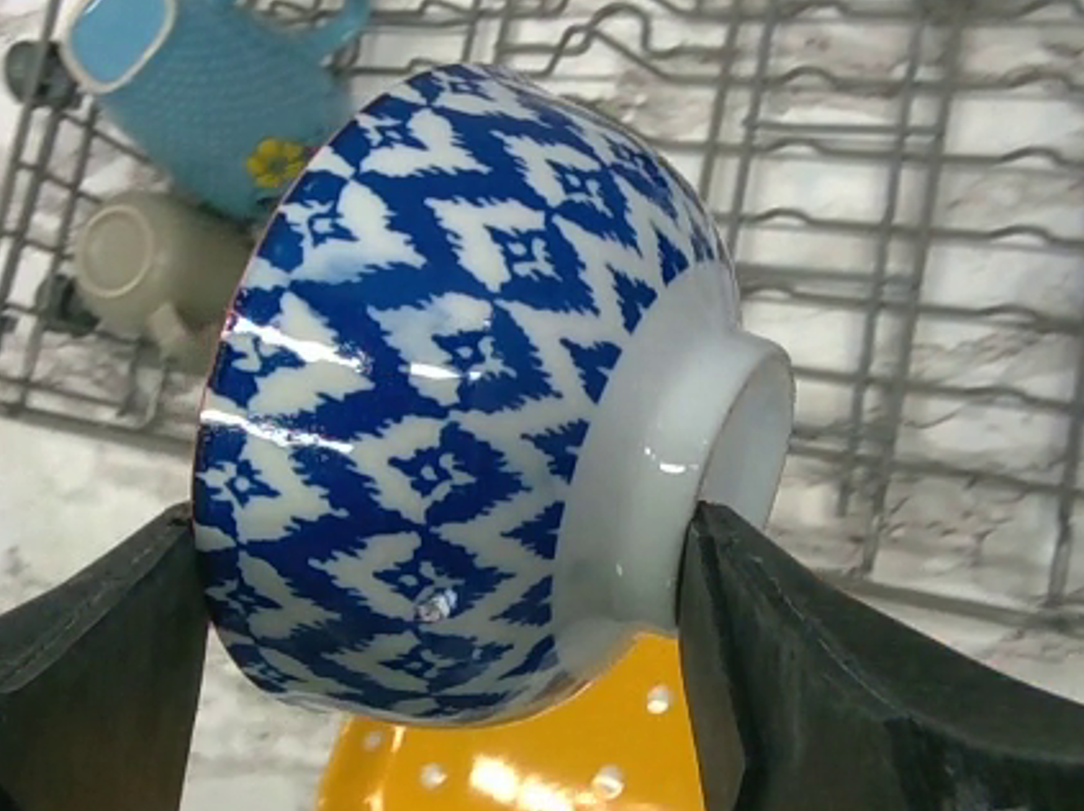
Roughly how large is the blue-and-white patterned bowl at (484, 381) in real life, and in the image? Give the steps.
Actual size: about 9.1 cm
Edge pixels: (400, 720), (595, 117)
Apparent size = sqrt((595 - 400)^2 + (720 - 117)^2) = 634 px
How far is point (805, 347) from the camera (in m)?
0.38
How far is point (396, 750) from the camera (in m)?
0.37
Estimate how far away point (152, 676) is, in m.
0.12
